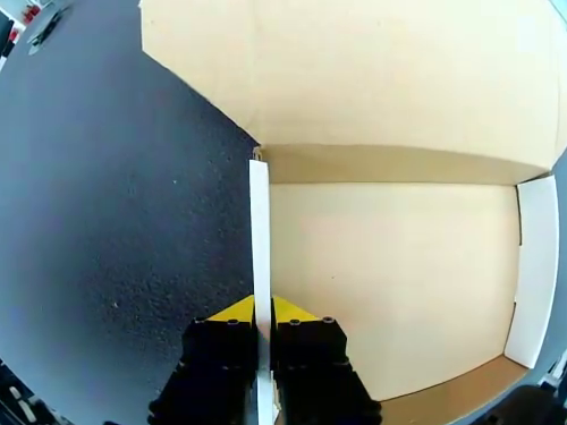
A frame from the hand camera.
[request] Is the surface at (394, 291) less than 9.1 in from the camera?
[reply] Yes
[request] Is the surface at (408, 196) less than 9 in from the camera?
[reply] Yes
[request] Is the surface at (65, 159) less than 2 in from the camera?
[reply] No
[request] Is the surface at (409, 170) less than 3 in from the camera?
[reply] No
